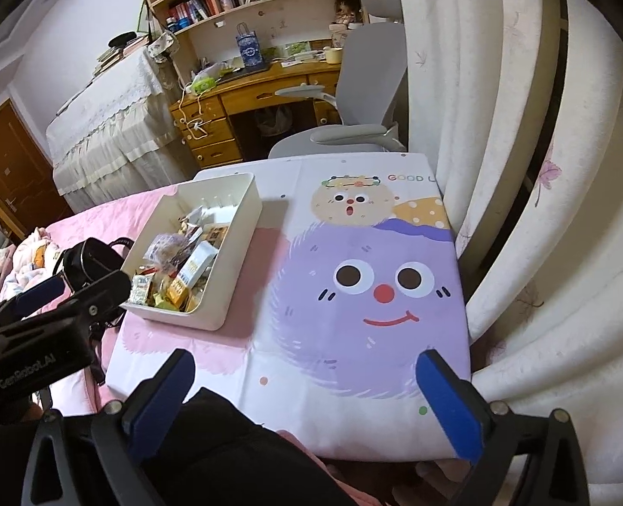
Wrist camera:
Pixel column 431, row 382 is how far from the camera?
Approx. 3.7 inches.
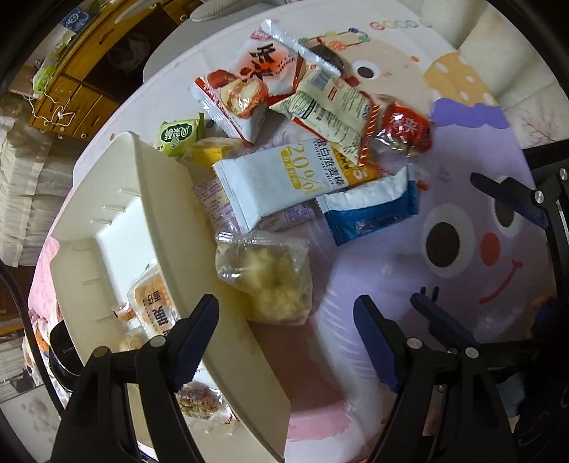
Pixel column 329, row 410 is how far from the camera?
Approx. 7.4 inches.
